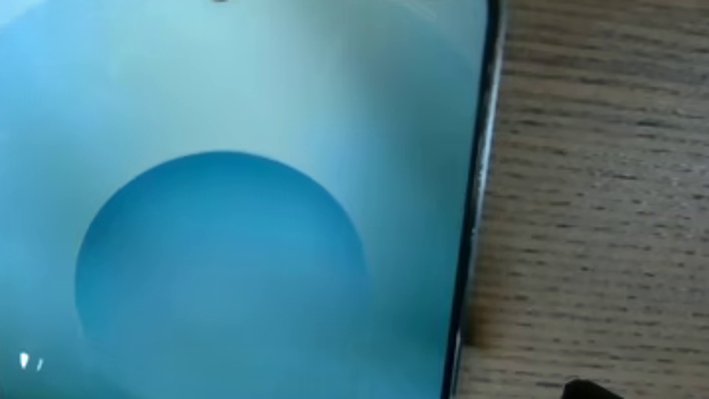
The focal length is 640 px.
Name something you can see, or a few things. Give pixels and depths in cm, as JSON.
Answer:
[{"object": "phone", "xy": [220, 267], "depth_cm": 9.0}]

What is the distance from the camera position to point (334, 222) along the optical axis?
92 millimetres

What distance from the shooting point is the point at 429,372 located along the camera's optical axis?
0.105 meters

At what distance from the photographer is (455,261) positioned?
0.327ft

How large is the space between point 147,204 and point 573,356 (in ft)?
0.251

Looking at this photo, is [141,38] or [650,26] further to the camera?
[650,26]

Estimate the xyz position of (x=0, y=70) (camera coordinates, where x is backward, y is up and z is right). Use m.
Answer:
(-0.075, 0.017, -0.045)

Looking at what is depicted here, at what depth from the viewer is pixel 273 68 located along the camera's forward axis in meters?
0.083

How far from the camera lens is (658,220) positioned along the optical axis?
0.111 m

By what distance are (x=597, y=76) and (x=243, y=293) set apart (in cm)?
6.0

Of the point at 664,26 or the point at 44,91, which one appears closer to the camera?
the point at 44,91

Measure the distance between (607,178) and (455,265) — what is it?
0.028 m

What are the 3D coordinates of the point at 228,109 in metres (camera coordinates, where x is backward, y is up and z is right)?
(-0.083, 0.012, -0.017)

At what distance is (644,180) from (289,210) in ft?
0.186

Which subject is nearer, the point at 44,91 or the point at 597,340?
the point at 44,91

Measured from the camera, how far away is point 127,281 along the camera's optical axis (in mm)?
87

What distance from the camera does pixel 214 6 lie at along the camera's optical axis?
78 millimetres

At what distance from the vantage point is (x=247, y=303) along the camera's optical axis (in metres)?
0.092
